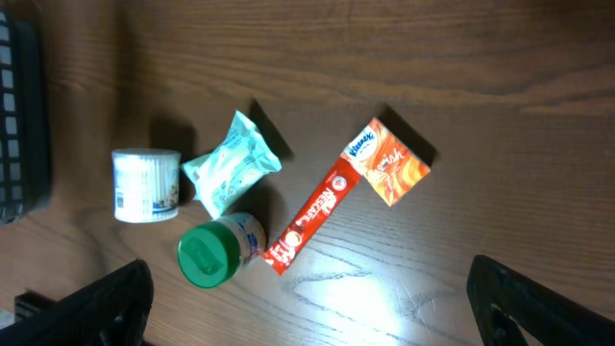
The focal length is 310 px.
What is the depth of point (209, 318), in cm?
43.0
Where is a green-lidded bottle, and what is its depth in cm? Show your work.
Pixel: (223, 243)
Opposite edges: (183, 271), (259, 222)
Size in pixels = √((259 - 183)² + (271 - 222)²) = 90 px
Physical size ≈ 9.7 cm
Depth = focal length · physical size / size in pixels = 310 · 9.7 / 90 = 33.4 cm
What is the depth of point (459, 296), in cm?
30.7
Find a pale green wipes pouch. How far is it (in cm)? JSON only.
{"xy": [225, 172], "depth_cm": 36.5}
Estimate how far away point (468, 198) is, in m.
0.299
